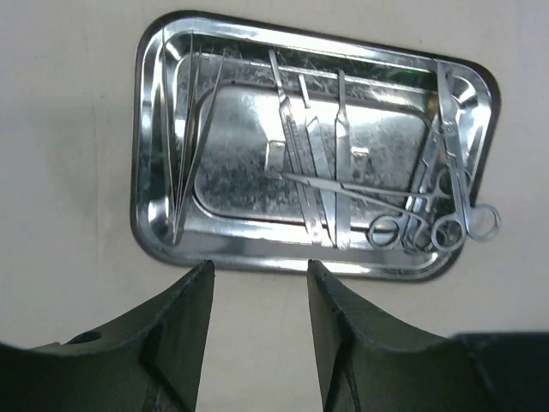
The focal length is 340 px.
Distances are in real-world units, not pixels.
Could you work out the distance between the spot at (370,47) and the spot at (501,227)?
About 17.7 centimetres.
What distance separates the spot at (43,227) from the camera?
About 22.6 centimetres.
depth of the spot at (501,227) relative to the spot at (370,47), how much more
About 4.8 centimetres.
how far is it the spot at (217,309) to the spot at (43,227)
About 13.4 centimetres.
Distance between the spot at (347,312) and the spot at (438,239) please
About 20.4 centimetres.
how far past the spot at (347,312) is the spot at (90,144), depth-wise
About 13.0 centimetres.
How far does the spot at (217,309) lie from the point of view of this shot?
About 25.5 centimetres.
